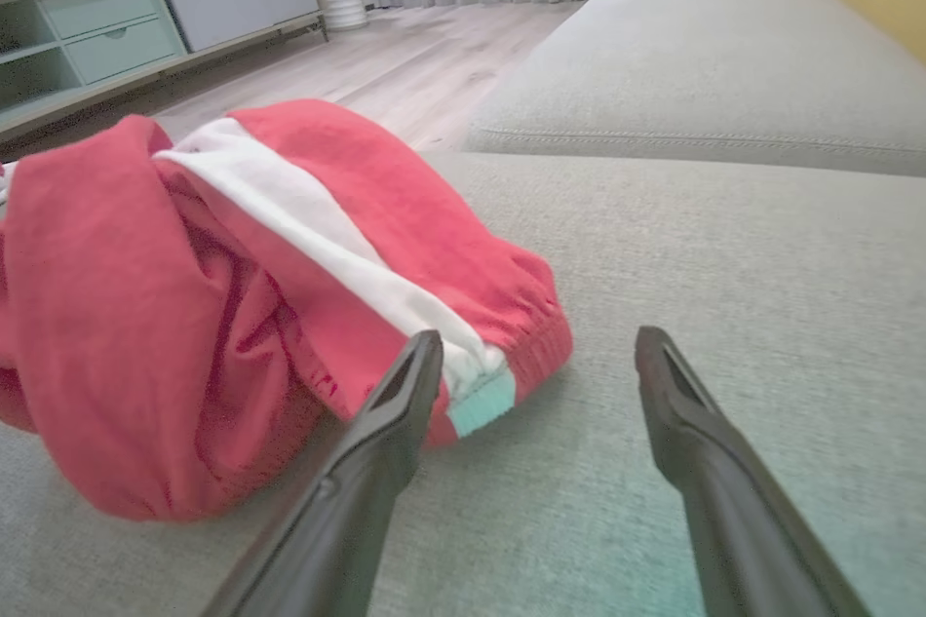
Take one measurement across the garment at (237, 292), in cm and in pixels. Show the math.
Physical size ≈ 11.6 cm
Edge pixels: (220, 118), (258, 486)
Size in pixels = √((258 − 220)² + (486 − 118)²) = 370 px
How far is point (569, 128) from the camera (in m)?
0.507
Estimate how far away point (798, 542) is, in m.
0.060
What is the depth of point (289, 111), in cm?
16.2
